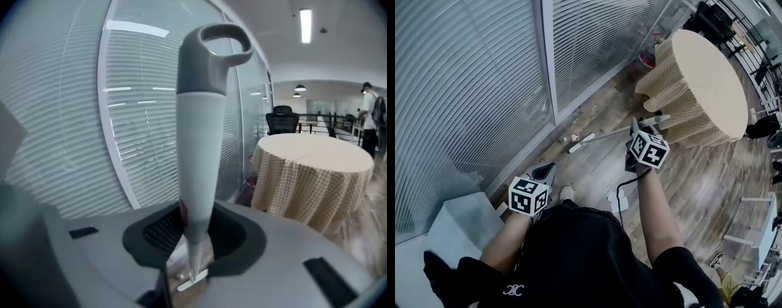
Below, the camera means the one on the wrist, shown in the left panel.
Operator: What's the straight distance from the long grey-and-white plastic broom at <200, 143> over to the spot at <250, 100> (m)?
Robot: Around 1.470 m.
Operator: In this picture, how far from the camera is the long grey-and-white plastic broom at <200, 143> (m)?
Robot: 0.056 m, roughly.
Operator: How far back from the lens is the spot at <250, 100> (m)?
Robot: Roughly 1.130 m from the viewpoint.
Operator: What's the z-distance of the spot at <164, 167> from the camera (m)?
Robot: Approximately 0.512 m.
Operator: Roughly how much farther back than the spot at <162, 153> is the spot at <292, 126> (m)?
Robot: About 0.633 m further away.
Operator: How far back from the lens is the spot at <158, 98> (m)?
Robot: 0.426 m or so.
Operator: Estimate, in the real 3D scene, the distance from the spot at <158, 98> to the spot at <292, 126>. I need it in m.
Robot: My estimate is 1.746 m.
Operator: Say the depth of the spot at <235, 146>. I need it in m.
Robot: Approximately 1.002 m.
